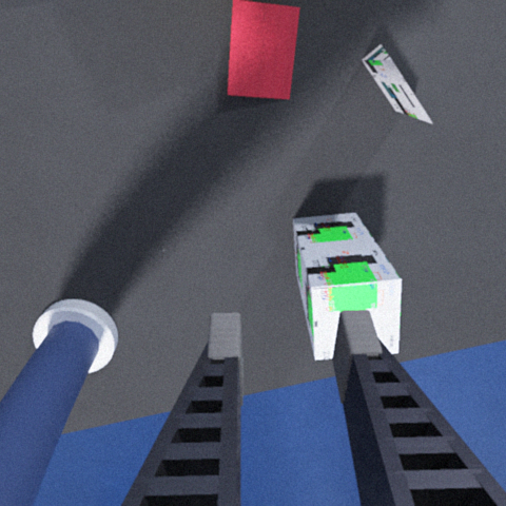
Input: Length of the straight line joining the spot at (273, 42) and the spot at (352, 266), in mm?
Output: Approximately 208 mm.
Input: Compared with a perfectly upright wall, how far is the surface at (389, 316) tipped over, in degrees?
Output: Approximately 90 deg.
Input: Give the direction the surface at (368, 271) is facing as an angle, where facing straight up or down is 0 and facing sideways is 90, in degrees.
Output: Approximately 90 deg.
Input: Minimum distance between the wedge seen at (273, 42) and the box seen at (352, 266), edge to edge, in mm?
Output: Approximately 117 mm.
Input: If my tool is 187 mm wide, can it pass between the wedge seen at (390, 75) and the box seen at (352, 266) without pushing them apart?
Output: No.
